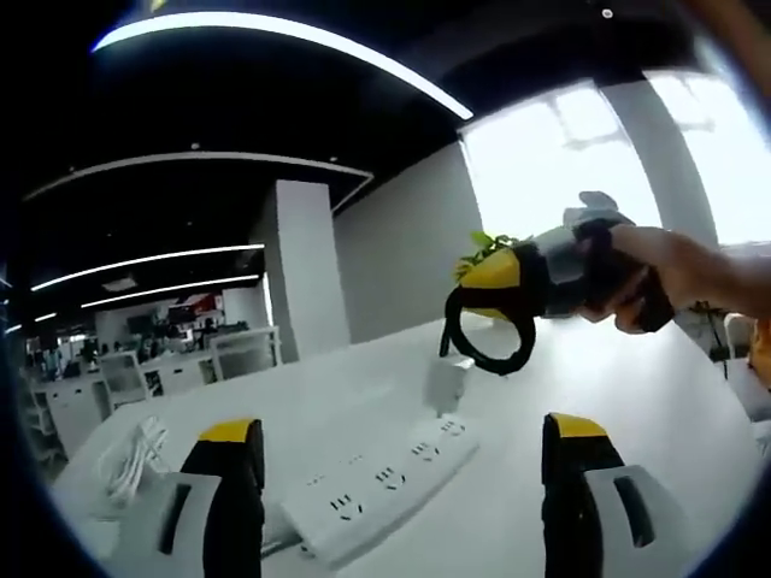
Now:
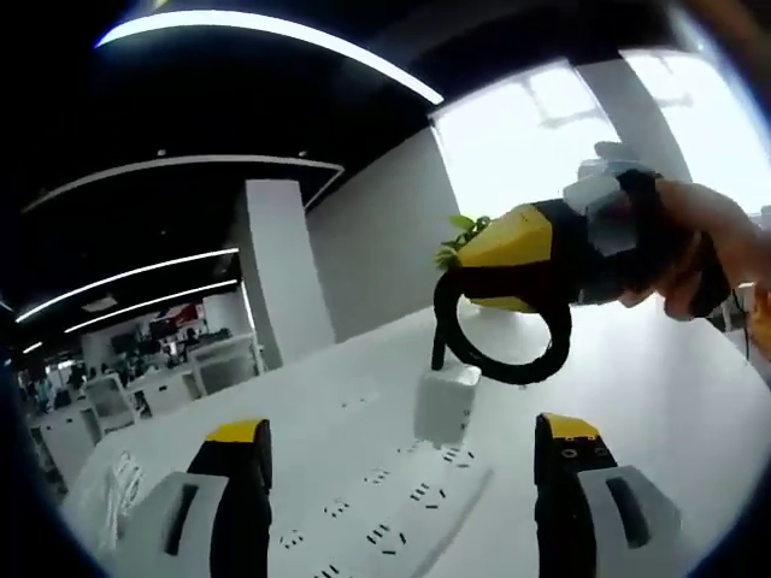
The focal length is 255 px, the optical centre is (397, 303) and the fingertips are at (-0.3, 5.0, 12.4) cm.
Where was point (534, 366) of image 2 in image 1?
[510, 361]
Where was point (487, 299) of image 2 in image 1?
[478, 309]
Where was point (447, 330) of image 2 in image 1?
[452, 329]
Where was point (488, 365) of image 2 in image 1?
[478, 357]
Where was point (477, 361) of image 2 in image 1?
[471, 354]
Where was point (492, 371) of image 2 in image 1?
[480, 362]
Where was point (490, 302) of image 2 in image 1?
[480, 312]
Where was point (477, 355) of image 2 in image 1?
[472, 349]
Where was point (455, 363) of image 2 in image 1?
[455, 354]
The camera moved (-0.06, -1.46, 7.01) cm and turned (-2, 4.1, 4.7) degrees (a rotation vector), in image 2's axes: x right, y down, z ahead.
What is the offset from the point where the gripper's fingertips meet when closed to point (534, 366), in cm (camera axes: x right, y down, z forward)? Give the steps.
Same point in image 1: (510, 361)
Lens distortion: too large to triangulate
Estimated depth ~ 13.4 cm
Right of the camera ~ 8.2 cm
Down from the camera ~ 3.8 cm
From the fingertips = (right, down, depth) - fingertips = (8.2, 3.8, 13.4) - (-0.3, 5.0, 12.4) = (8.5, -1.2, 1.0) cm
If I closed now, would that point be between the fingertips? no
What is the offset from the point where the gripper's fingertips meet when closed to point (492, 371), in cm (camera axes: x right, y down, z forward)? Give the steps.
Same point in image 1: (480, 362)
Lens distortion: too large to triangulate
Estimated depth ~ 15.3 cm
Right of the camera ~ 6.1 cm
Down from the camera ~ 4.4 cm
From the fingertips = (right, down, depth) - fingertips = (6.1, 4.4, 15.3) - (-0.3, 5.0, 12.4) = (6.4, -0.6, 2.9) cm
If I closed now, would that point be between the fingertips? no
